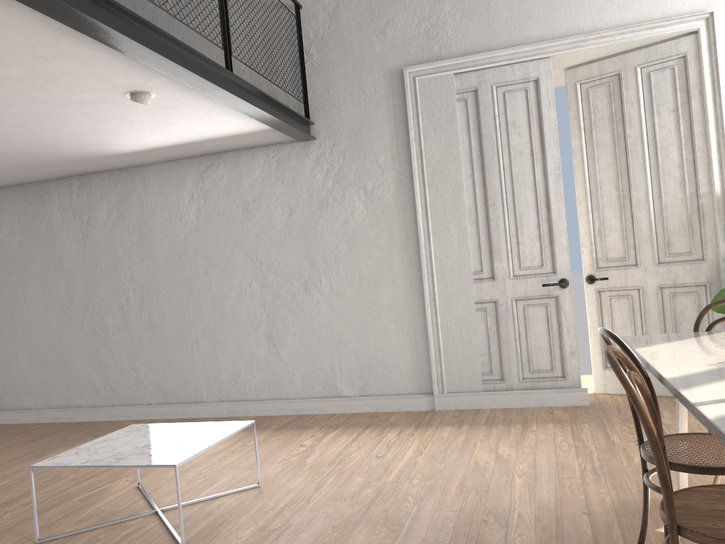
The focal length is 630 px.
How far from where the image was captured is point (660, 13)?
4.82m

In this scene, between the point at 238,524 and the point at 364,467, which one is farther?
the point at 364,467

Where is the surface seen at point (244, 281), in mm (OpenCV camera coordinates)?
(-1095, 38, 5832)

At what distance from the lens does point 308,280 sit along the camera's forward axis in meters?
5.66

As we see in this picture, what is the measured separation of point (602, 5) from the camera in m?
4.94

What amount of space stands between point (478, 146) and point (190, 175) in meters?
2.69

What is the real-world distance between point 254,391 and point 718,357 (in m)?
4.30

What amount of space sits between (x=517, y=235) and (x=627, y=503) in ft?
8.61

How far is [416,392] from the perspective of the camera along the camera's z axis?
542cm

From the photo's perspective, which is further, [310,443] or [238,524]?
[310,443]

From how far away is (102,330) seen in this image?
6.27 m

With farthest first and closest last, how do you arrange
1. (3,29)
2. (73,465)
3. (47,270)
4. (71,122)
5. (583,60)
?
(47,270) > (583,60) > (71,122) > (73,465) > (3,29)

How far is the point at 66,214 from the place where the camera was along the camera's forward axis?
20.8 ft

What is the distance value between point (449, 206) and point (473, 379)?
57.9 inches

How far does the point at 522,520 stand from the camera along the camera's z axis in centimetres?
291

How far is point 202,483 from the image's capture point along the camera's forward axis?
12.8 ft

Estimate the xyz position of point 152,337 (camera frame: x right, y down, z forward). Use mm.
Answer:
(-2044, 585, 6114)

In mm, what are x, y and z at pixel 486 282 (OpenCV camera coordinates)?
(1034, 47, 5254)

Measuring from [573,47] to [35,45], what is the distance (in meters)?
3.87

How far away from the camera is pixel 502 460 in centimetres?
381

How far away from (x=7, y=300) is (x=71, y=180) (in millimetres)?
1475

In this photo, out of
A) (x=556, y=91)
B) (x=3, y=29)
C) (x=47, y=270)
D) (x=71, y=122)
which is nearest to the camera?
(x=3, y=29)

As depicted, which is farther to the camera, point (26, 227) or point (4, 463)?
point (26, 227)
